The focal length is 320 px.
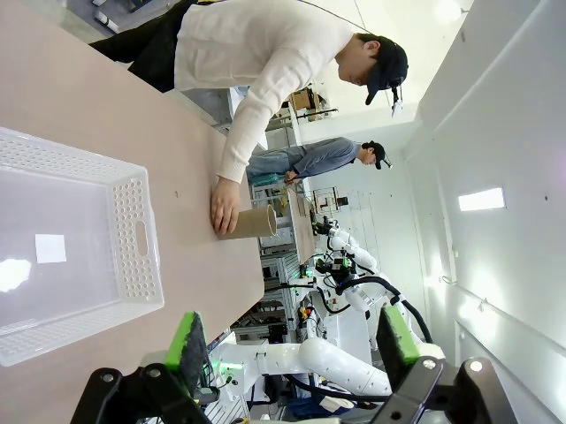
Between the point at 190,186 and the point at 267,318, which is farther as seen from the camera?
the point at 267,318

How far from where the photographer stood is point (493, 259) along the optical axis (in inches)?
112.13

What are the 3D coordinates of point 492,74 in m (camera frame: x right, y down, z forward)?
(1.913, -1.296, 2.276)

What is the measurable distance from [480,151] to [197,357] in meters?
3.50

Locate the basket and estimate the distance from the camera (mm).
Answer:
(133,239), 450 mm

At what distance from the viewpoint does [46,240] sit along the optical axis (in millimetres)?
322

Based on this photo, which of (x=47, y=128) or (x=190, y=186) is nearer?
(x=47, y=128)

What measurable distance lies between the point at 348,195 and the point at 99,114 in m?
4.69

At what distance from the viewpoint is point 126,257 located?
45.0 cm

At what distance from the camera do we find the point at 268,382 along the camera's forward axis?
2269 millimetres

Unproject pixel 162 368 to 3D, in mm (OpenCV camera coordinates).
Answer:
(-40, 50, 92)

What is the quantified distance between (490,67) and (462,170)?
1.40 meters

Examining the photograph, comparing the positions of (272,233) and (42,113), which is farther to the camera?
(272,233)

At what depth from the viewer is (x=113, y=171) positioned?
41.9cm

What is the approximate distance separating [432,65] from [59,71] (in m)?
4.25

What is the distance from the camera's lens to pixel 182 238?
26.46 inches

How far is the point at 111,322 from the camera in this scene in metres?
0.33

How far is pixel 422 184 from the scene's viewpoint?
15.329 ft
